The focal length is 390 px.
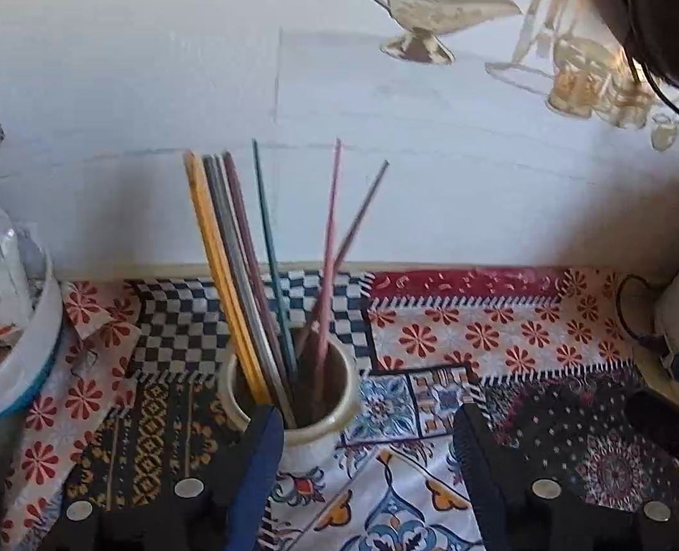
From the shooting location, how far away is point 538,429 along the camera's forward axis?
1.070ft

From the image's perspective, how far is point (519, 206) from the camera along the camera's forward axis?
1.179ft

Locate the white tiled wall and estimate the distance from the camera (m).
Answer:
(146, 83), 0.242 m

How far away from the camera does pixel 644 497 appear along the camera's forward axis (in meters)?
0.266

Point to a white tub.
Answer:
(18,363)

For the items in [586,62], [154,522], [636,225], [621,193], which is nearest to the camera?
[154,522]

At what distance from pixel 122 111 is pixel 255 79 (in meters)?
0.108

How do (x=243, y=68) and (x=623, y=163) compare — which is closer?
(x=243, y=68)

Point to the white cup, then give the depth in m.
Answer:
(328, 420), 0.228 m

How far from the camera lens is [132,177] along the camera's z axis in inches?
11.69

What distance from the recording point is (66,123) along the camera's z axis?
24.7 cm

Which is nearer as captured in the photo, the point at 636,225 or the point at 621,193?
the point at 621,193

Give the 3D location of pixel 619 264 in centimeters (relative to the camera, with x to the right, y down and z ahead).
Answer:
(37.6, -2.4, 43.2)

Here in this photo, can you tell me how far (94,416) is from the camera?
0.278m

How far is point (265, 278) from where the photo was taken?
0.376 metres

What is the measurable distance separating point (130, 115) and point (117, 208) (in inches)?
3.73

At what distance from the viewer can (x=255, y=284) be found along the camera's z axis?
256 millimetres

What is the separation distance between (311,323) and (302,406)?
0.210 feet

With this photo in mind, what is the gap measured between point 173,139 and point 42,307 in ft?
0.576

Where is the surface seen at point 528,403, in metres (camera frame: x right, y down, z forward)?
(0.190, 0.127, 0.346)
